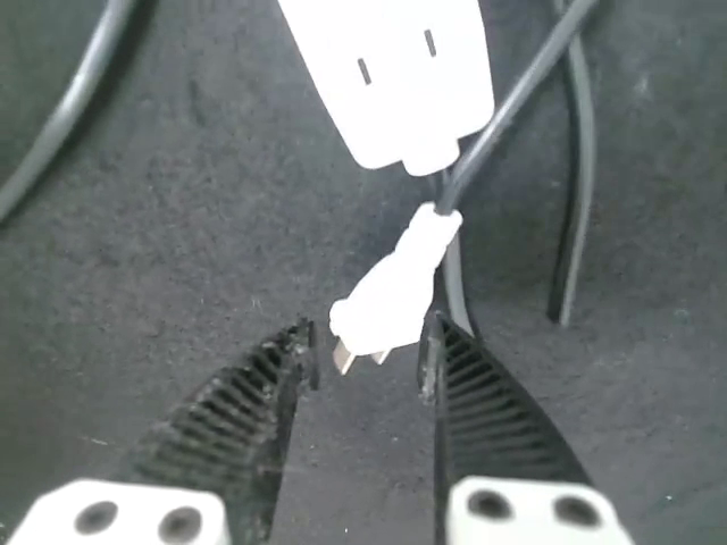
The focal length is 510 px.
(1) Checking: how far is the two-prong plug at [392, 298] from the spot at pixel [400, 239]? In metres, please.
Solution: 0.017 m
(2) I need to know which is nearer the camera, the two-prong plug at [392, 298] or the socket at [398, 74].
Solution: the socket
(3) Length of the straight line joining the socket at [398, 74] and the spot at pixel [19, 147]? In metres, please.
Solution: 0.091 m
(4) What's the length of the vector from the spot at pixel [665, 514] to the spot at pixel [507, 323]? In metres, please.
Solution: 0.115 m
(5) Which of these two is further from the camera: the spot at pixel [400, 239], the spot at pixel [665, 514]?
Solution: the spot at pixel [665, 514]
(6) Give me the depth of the spot at pixel [139, 128]. In metres, please.
Solution: 0.118 m
(7) How far away does the spot at pixel [596, 436] sit from the point where this was shot? In metres, please.
Solution: 0.169 m
(8) I'd like the distance from the camera to the spot at pixel [507, 323]. In metres, please.
Solution: 0.145 m
